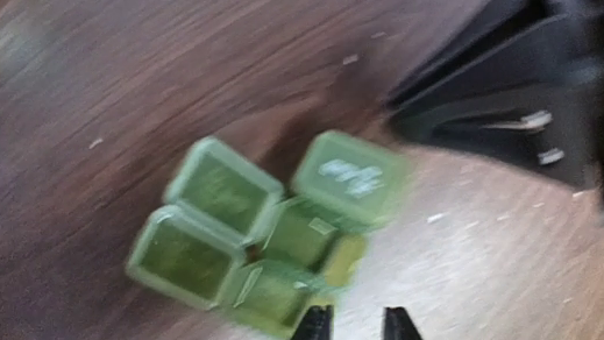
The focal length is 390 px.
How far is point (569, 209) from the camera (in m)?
0.219
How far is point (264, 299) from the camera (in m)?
0.141
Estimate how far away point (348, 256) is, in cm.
15.9
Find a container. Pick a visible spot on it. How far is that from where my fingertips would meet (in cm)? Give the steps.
Where the fingertips would meet: at (357, 324), depth ≈ 9.3 cm
Container: at (218, 185), depth ≈ 13.8 cm
Forward = object depth - fingertip depth = 13.8 - 9.3 = 4.5 cm
Right of the fingertips ≈ -5.1 cm
Down from the fingertips ≈ -2.9 cm
Straight-line distance = √(forward² + right² + down²) = √(4.5² + (-5.1)² + (-2.9)²) = 7.4 cm
